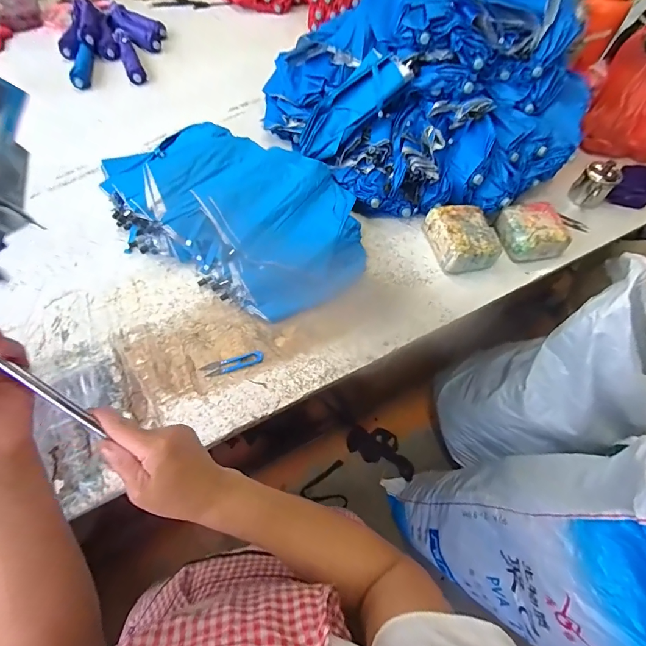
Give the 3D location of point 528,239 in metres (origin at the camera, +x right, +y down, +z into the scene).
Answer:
(0.454, -0.185, 0.799)

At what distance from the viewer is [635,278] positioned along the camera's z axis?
763mm

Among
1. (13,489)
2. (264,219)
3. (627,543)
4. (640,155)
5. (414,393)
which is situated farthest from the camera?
(414,393)

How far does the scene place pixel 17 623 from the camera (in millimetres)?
289

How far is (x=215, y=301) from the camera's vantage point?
74.4cm

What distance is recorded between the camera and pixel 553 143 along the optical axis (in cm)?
80.8

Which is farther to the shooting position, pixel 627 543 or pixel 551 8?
pixel 551 8

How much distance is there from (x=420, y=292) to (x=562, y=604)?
0.618 metres

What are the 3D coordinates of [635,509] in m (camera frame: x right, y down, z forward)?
(0.468, 0.278, 0.541)

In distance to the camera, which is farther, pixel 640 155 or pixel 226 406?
pixel 640 155

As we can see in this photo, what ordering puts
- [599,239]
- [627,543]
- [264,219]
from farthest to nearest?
[599,239] > [264,219] > [627,543]

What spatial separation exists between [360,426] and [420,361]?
0.336m

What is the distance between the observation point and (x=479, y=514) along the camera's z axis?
0.888 meters

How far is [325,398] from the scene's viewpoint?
51.44 inches

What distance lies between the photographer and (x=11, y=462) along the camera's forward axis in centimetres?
28.0

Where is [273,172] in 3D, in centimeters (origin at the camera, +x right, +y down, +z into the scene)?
(-10.8, -33.2, 80.1)

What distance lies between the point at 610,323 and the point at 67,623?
97.4 centimetres

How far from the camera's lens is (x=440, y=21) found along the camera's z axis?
0.811 m

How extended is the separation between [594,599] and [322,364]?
57.8 cm

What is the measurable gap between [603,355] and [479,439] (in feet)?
1.538

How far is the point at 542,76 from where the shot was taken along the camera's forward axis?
853mm

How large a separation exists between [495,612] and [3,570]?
962 mm

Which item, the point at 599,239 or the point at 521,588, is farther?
the point at 599,239
